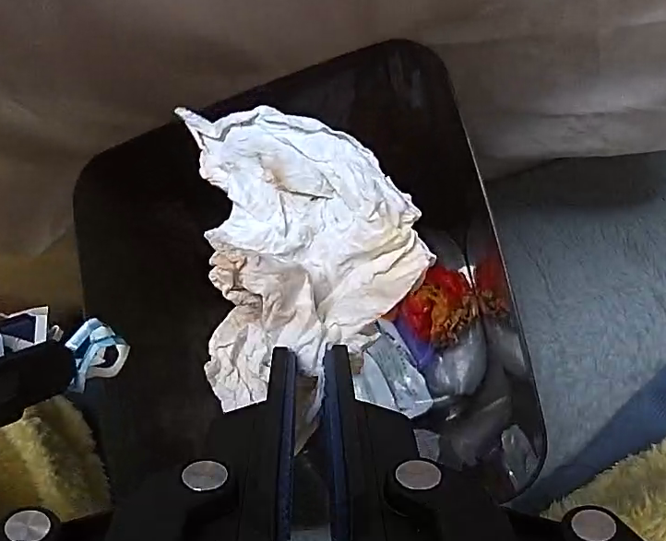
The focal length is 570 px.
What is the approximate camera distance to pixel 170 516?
6.7 centimetres

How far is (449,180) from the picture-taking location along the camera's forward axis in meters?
0.21

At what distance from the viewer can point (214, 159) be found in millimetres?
154

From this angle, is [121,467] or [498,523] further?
[121,467]

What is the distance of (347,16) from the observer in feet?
0.62

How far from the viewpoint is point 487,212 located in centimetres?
20.8

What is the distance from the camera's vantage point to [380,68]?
8.75 inches

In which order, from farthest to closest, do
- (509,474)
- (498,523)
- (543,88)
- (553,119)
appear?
(553,119)
(543,88)
(509,474)
(498,523)

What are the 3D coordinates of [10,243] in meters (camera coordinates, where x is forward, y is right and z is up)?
(0.275, -0.176, 0.012)

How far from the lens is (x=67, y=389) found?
0.508 feet

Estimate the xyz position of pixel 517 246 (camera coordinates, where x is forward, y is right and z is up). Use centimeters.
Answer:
(42.2, 14.2, 1.7)

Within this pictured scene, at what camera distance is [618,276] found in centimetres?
39.5

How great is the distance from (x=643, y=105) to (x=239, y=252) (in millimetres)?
215

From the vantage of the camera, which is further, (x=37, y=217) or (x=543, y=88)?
(x=37, y=217)

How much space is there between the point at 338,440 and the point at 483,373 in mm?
315

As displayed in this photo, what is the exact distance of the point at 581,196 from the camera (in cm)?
41.0

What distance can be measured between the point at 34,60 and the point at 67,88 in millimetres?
27

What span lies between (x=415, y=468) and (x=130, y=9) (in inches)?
5.87

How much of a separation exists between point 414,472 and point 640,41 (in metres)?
0.20

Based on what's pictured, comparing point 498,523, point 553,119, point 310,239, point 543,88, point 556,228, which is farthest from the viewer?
point 556,228

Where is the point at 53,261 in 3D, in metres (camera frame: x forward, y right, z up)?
(0.310, -0.166, 0.003)

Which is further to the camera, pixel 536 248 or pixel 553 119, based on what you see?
pixel 536 248
